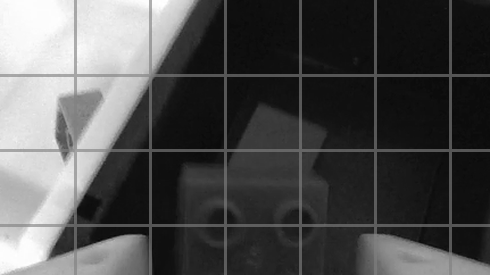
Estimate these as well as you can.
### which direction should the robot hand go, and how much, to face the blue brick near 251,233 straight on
Left by 0.1 cm, then up by 1.6 cm.

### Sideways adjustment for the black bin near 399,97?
Right by 7.3 cm.

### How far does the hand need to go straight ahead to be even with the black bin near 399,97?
12.8 cm.

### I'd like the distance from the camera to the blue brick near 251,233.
7.8 cm.

